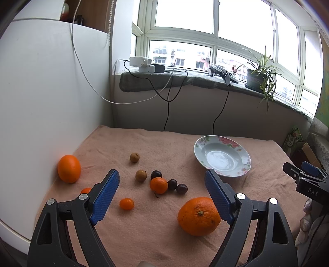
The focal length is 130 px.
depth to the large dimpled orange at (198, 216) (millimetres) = 156
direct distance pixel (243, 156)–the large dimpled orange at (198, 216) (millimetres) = 263
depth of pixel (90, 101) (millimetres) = 377
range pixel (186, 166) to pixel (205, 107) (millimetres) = 328
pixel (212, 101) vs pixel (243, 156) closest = pixel (243, 156)
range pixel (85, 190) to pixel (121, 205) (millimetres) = 76
